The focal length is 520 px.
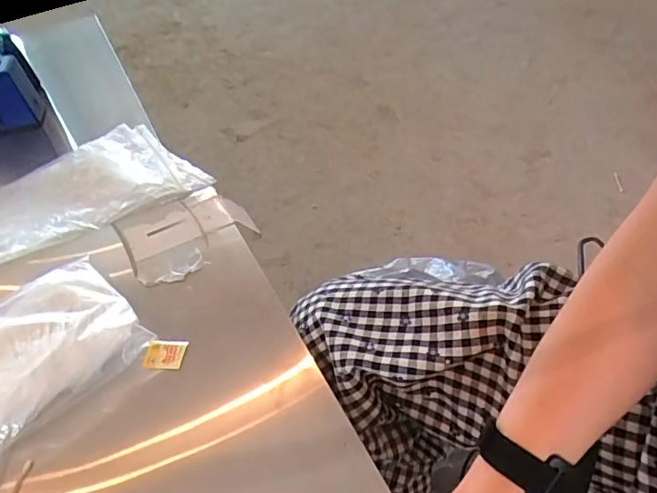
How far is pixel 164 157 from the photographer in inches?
28.61

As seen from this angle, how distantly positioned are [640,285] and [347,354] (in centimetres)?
23.6

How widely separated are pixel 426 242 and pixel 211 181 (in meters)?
0.74

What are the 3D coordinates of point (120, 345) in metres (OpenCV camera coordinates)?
(-0.193, 0.092, 0.482)

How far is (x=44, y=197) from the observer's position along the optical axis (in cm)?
70.7

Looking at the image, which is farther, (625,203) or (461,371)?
(625,203)

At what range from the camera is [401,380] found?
1.462 feet

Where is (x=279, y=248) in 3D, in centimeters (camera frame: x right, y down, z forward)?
(-12.5, 0.6, 133.0)

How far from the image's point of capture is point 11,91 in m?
0.81

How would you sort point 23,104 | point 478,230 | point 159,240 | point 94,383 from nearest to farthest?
point 94,383 < point 159,240 < point 23,104 < point 478,230

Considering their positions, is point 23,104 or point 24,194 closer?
point 24,194

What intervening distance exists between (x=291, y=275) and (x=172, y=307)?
69.2 cm

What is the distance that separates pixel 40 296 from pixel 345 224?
3.013ft

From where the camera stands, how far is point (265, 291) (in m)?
0.57

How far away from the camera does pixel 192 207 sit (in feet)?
2.17

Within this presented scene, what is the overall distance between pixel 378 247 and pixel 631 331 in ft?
3.35

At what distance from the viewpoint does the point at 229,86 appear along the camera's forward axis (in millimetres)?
1898

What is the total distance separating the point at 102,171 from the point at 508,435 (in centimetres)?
61.4

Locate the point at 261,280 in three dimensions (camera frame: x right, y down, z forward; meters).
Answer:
(-0.074, 0.038, 0.571)

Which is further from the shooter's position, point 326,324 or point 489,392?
point 326,324

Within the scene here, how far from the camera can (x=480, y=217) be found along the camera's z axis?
1372 millimetres

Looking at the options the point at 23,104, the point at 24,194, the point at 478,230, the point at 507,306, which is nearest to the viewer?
the point at 507,306

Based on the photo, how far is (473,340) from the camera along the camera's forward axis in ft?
1.40
